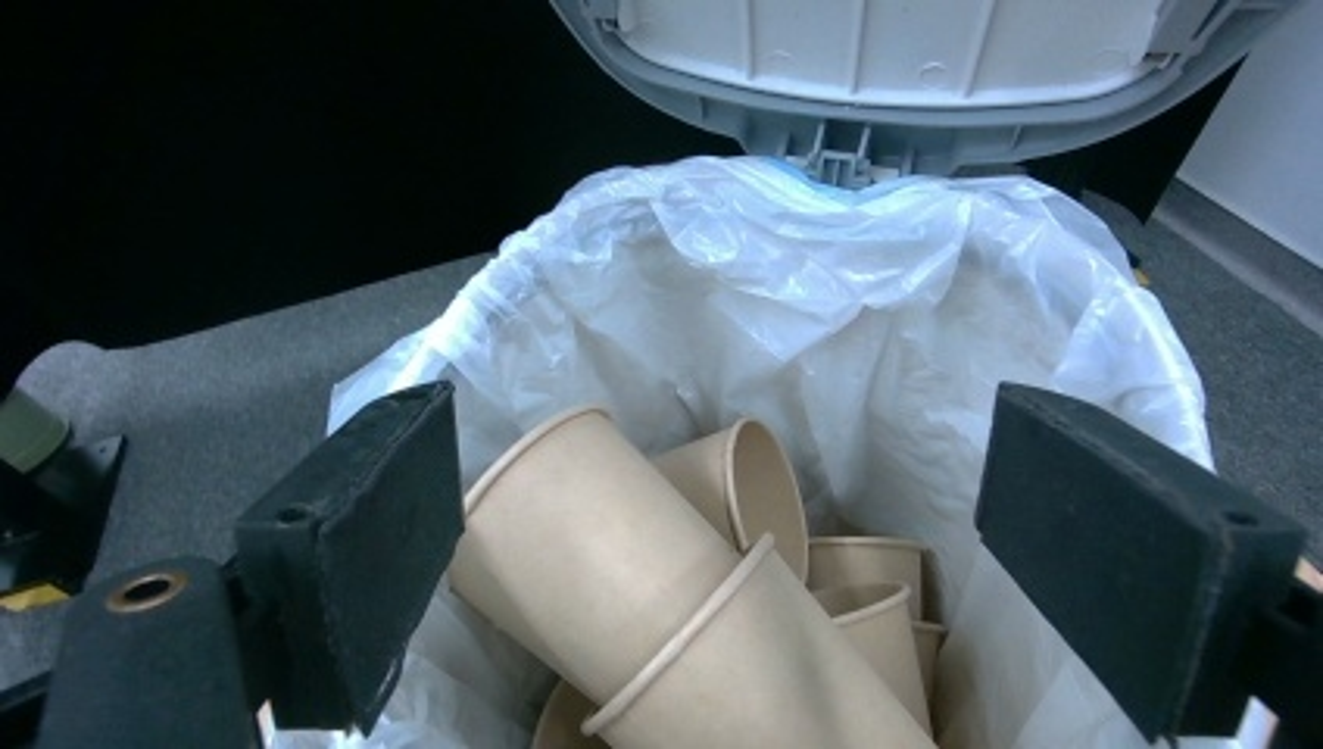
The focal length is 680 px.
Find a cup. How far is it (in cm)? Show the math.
Pixel: (591, 563)
Opposite edges: (495, 467), (667, 639)
Apparent size = √((667 - 495)² + (639 - 467)²) = 243 px
True size ≈ 6.2 cm
Depth = focal length · true size / apparent size = 680 · 6.2 / 243 = 17.3 cm
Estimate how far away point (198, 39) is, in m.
0.960
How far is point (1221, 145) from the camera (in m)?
1.361
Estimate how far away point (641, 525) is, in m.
0.177
